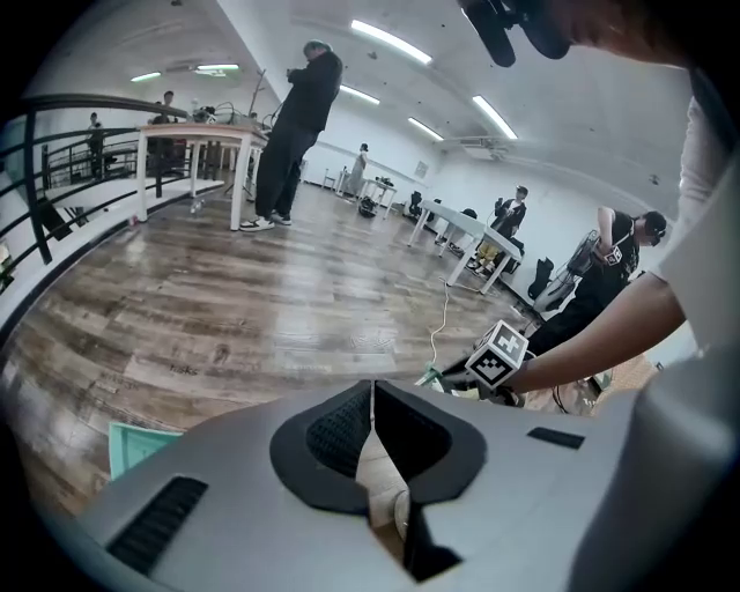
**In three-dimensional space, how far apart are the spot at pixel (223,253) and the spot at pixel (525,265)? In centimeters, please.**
485.8 cm

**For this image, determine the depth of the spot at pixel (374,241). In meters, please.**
2.193 m

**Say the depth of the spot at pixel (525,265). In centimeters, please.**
308.3 cm

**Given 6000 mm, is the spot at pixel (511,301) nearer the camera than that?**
yes

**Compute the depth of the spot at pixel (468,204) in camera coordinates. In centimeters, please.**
458.6 cm

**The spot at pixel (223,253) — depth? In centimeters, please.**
87.4 cm

